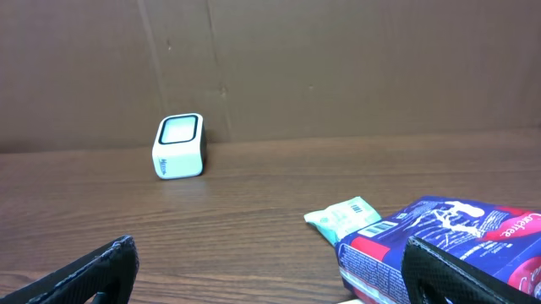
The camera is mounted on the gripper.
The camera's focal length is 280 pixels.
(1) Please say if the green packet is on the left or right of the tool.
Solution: right
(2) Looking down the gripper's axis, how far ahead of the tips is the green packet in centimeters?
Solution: 21.5
